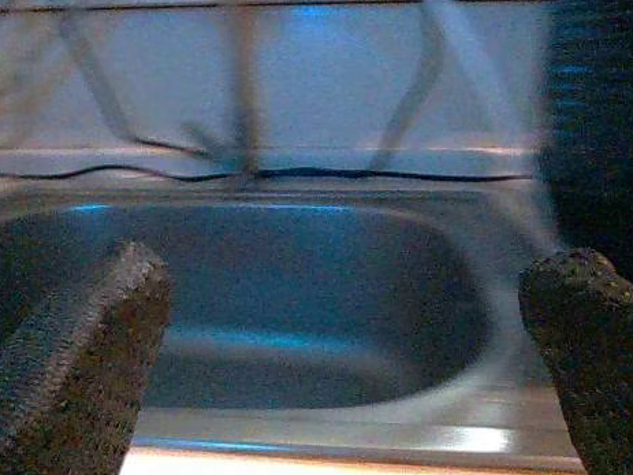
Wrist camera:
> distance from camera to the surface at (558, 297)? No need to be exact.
approximately 9 cm
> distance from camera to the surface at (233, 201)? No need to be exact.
approximately 58 cm
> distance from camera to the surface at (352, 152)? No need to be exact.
approximately 63 cm
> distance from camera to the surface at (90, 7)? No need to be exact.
approximately 58 cm
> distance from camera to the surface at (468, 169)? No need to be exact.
approximately 62 cm
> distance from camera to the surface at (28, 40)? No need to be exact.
approximately 60 cm
